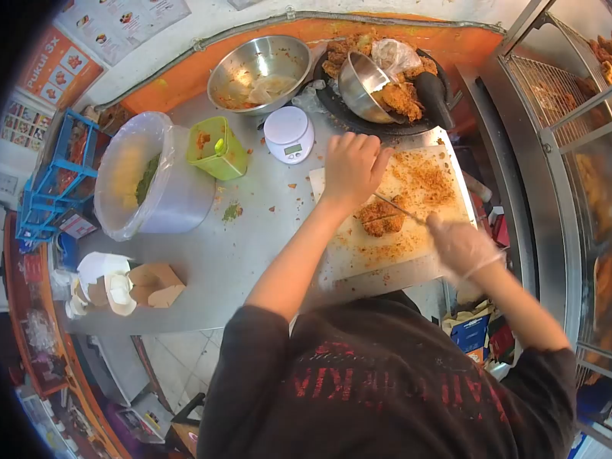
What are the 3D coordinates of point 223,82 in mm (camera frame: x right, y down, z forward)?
(-231, -385, 506)

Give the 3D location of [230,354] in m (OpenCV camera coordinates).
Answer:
(-0.104, 0.160, 0.267)

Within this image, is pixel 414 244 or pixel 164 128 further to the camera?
pixel 414 244

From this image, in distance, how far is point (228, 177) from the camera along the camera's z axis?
55.7cm

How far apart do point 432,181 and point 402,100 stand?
19.8 centimetres

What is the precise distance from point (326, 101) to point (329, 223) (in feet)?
1.054

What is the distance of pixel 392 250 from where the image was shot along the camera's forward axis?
0.485m

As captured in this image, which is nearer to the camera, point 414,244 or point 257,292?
point 257,292

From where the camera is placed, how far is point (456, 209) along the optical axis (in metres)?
0.463

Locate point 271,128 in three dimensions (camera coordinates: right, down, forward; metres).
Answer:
(-0.087, -0.239, 0.521)

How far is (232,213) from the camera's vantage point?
0.554 m

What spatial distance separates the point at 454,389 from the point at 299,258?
0.269 m

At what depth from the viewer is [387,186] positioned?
495 millimetres

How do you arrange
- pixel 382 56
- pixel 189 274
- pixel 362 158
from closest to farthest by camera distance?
pixel 362 158 < pixel 382 56 < pixel 189 274

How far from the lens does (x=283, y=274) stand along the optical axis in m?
0.339

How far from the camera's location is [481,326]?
2.992ft

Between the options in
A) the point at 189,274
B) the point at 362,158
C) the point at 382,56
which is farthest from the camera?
the point at 189,274

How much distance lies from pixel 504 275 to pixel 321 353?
27.2cm

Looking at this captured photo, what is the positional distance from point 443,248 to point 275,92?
54.9 centimetres

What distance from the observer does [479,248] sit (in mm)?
266

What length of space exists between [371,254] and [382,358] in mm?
293

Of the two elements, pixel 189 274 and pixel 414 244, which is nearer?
pixel 414 244

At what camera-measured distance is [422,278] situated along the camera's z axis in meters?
0.497
